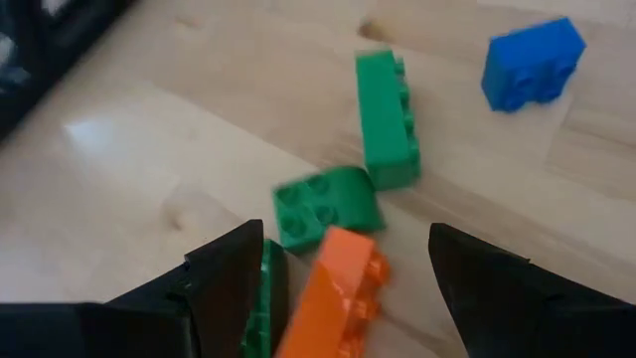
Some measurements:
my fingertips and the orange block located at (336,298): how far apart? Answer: roughly 0.025 meters
